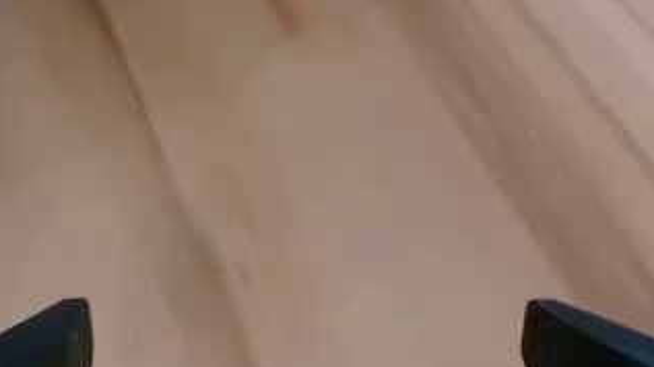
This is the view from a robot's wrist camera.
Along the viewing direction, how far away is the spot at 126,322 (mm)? 250
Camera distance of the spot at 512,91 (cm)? 28.0
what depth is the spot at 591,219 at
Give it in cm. 25.2
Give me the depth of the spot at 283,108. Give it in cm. 28.8
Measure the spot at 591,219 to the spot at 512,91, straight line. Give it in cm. 6.1
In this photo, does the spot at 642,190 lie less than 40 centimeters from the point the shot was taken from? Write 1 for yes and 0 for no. 1
